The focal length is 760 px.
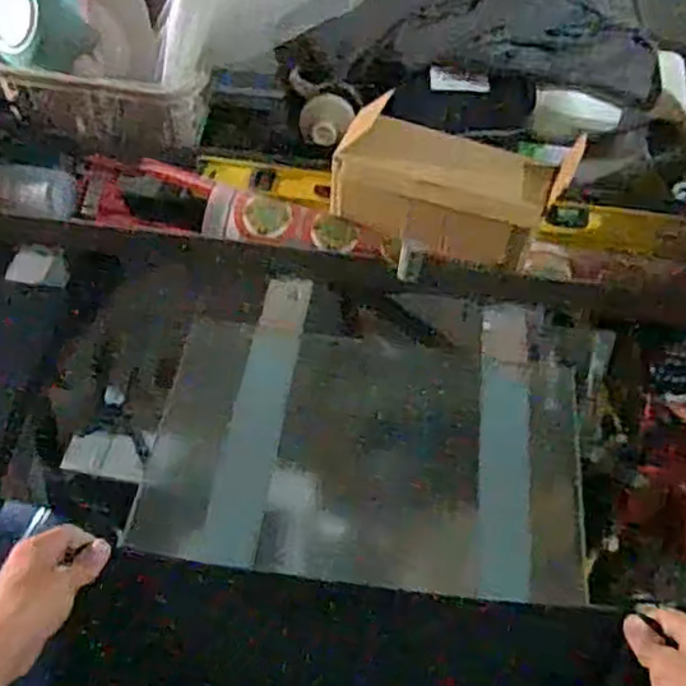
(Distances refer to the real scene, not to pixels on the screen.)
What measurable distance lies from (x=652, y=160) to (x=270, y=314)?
490mm

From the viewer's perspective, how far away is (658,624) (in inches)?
23.86

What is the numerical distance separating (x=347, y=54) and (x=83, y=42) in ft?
1.02

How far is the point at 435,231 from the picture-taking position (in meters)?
0.84

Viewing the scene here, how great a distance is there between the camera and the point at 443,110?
3.039 feet

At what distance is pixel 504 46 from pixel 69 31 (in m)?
0.51

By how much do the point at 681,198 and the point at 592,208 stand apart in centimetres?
10.0

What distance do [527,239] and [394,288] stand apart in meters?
0.15

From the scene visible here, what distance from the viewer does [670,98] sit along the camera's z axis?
0.96m

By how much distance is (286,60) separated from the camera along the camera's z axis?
35.38 inches

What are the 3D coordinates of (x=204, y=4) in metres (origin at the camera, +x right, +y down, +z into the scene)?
(-0.150, -0.362, 0.806)

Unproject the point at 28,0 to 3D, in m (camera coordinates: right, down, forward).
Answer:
(-0.357, -0.388, 0.844)

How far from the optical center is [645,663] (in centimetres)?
57.6

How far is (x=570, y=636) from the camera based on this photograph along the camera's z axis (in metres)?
0.61

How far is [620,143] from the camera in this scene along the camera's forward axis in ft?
3.06

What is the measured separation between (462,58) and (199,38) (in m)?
0.31

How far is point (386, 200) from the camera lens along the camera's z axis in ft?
2.77

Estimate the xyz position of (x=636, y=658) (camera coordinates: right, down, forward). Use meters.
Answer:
(0.218, 0.236, 0.583)
